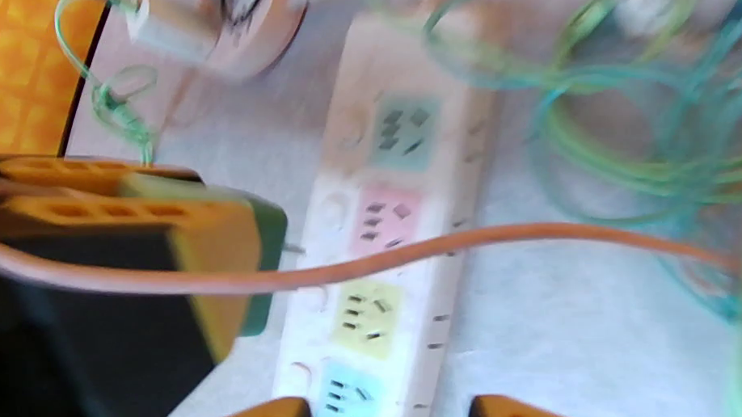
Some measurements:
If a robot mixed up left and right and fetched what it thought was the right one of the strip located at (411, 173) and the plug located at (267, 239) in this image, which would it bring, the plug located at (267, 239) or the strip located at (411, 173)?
the plug
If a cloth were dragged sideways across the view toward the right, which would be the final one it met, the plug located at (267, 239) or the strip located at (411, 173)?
the strip
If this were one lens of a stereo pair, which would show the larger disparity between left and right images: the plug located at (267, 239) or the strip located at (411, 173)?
the plug
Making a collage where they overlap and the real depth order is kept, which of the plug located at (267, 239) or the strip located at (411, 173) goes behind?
the strip
